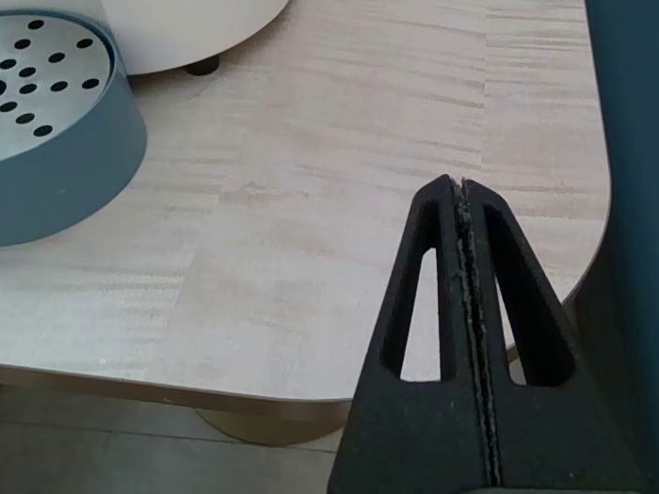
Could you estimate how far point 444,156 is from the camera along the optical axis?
1.042 feet

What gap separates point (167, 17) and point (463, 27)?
0.182 m

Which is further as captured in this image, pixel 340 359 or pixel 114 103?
pixel 114 103

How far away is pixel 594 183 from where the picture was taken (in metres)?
0.299

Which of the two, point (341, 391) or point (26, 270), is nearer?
point (341, 391)

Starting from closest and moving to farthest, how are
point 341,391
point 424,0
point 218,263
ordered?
point 341,391, point 218,263, point 424,0

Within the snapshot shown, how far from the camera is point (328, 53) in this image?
37.9cm

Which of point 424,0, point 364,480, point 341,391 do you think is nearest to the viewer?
point 364,480

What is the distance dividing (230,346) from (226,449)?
815mm

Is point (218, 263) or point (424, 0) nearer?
point (218, 263)

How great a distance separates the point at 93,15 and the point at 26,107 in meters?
0.069

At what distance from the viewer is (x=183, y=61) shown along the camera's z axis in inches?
14.01

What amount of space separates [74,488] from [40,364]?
2.815ft

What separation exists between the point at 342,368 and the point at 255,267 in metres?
0.065

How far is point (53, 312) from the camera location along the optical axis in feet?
0.928

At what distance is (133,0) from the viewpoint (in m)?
0.322

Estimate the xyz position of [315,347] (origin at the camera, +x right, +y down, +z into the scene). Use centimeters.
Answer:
(-0.5, 4.2, 26.0)

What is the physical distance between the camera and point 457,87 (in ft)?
1.143

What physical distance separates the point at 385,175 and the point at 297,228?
0.054 m

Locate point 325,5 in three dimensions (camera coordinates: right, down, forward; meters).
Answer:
(-0.002, -0.166, 0.412)

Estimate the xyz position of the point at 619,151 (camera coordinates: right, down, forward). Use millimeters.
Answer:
(357, -117, 707)

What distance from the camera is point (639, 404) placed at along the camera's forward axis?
1.771ft

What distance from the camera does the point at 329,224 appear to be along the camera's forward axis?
29.8cm
